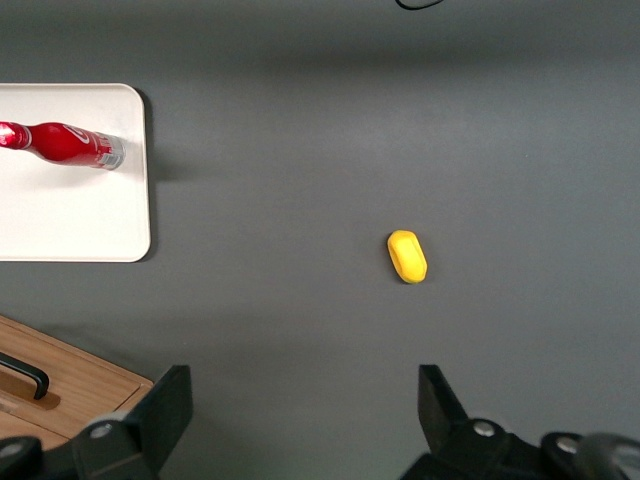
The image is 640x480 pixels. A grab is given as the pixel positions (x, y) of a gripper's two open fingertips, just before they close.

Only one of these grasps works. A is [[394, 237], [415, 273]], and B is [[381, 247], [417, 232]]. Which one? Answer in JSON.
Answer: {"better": "B", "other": "too_narrow"}

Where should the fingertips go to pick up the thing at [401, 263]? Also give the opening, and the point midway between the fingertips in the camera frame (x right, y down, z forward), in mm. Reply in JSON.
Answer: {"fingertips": [[385, 263], [425, 247]], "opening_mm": 63, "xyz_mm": [120, 22, 574]}

